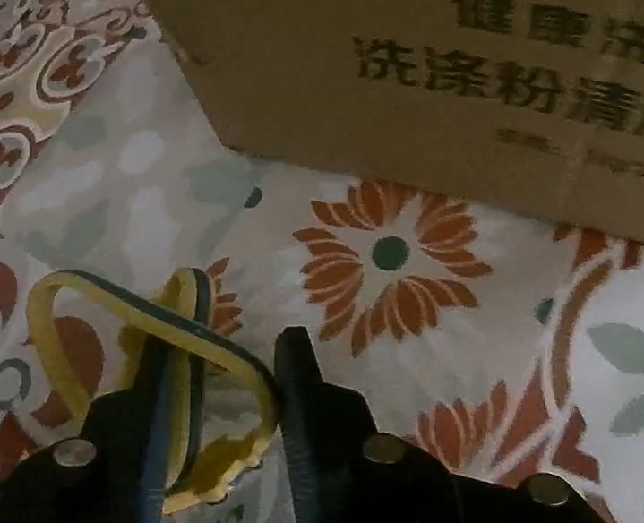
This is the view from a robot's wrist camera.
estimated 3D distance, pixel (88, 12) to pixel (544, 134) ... 8.7 inches
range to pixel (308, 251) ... 6.1 inches
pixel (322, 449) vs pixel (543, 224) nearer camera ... pixel (322, 449)
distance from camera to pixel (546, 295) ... 5.3 inches
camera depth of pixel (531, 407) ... 4.9 inches
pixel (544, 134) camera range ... 4.3 inches
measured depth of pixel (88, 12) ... 9.0 inches
